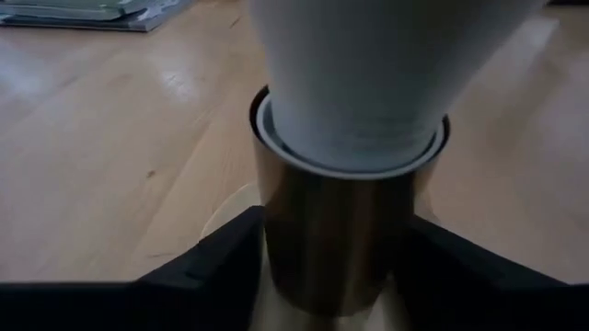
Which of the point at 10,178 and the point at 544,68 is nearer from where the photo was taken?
the point at 10,178

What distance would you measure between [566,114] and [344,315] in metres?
0.218

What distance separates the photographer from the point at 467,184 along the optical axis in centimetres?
15.7

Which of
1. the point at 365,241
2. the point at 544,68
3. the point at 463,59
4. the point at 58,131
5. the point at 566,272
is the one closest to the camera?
the point at 463,59

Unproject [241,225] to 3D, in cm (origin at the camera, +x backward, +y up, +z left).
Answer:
(-8.6, -1.7, 1.6)

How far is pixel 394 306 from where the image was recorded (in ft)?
0.336

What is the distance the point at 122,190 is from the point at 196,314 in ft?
0.422

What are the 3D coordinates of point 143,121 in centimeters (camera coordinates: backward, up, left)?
(-20.6, 3.2, 10.7)

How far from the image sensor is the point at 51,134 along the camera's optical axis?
195 mm

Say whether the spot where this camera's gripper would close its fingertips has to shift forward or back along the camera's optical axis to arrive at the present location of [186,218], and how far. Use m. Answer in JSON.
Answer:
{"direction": "forward", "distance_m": 0.033}

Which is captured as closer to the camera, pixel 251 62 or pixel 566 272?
pixel 566 272

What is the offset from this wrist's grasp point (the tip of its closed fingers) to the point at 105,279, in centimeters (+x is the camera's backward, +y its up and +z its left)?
(-1.0, -2.6, 8.8)

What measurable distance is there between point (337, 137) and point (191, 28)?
0.363m

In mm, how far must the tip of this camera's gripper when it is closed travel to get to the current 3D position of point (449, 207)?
74

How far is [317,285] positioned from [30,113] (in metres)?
0.249

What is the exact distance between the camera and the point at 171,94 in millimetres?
236

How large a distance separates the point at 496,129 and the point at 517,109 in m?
0.035

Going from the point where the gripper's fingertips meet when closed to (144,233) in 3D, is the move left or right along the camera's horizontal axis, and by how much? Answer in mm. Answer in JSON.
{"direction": "left", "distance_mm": 80}

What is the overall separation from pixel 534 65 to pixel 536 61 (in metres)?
0.011

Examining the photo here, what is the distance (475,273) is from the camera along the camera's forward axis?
0.061 meters

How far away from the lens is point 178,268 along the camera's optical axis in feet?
0.204

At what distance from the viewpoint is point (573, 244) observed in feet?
0.423

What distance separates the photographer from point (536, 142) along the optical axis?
184mm

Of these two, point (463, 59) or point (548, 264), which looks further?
point (548, 264)

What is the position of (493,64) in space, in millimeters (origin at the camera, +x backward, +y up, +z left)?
(-262, 92, -175)

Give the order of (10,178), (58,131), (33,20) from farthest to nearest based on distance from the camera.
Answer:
(33,20)
(58,131)
(10,178)

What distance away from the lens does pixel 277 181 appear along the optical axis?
69 millimetres
